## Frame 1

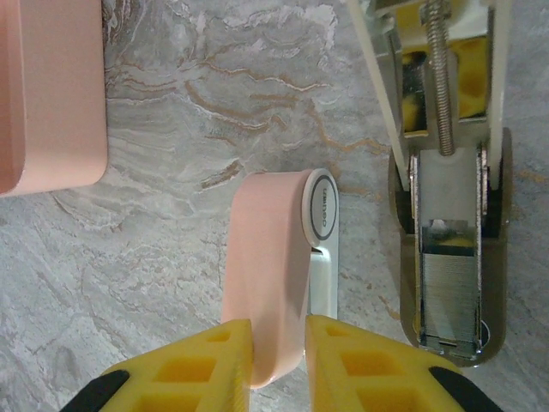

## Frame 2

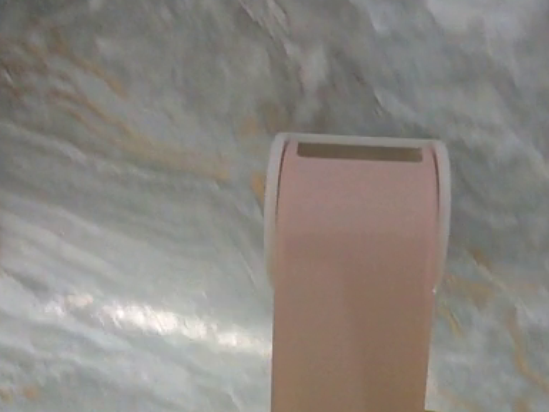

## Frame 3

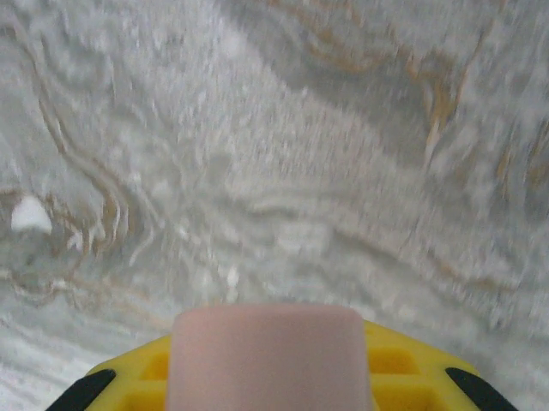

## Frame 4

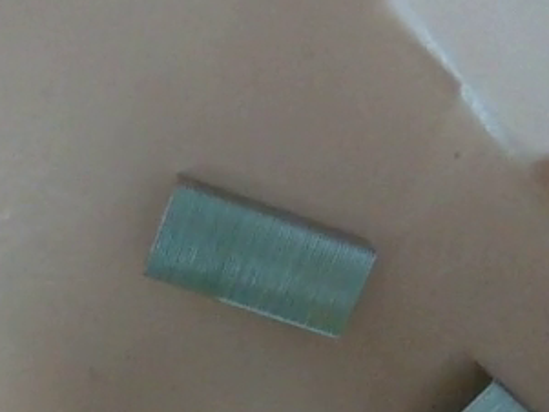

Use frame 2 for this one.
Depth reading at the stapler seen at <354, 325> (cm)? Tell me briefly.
The stapler seen at <354, 325> sits about 7.5 cm away.

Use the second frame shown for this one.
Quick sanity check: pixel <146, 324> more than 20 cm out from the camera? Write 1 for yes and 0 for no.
0

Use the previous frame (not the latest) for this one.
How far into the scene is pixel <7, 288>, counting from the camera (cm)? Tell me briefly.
It's roughly 16.4 cm from the lens.

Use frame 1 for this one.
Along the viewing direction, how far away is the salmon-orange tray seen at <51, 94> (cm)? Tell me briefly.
Roughly 15.9 cm.

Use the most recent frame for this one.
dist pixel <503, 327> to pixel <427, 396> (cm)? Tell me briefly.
1.4 cm

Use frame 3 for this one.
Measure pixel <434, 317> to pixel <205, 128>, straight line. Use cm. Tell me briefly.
About 13.3 cm.

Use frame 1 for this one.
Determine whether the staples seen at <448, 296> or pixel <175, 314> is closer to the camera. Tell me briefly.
Going with the staples seen at <448, 296>.

